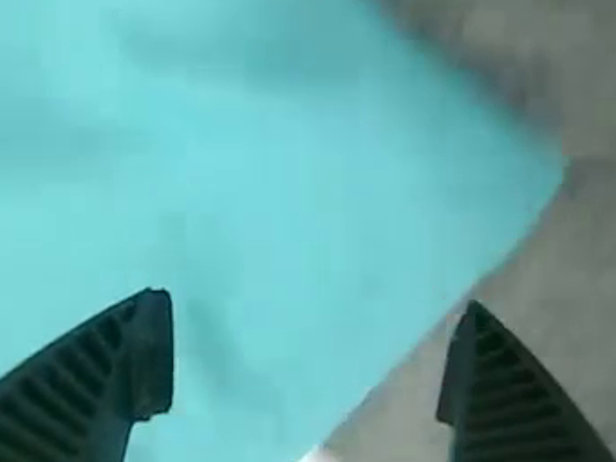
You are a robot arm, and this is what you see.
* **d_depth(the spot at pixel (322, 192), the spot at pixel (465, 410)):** 9.0 centimetres.
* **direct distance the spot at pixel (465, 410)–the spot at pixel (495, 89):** 10.2 centimetres.
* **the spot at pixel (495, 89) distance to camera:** 18.8 centimetres.
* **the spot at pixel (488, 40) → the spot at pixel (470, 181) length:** 3.2 centimetres.
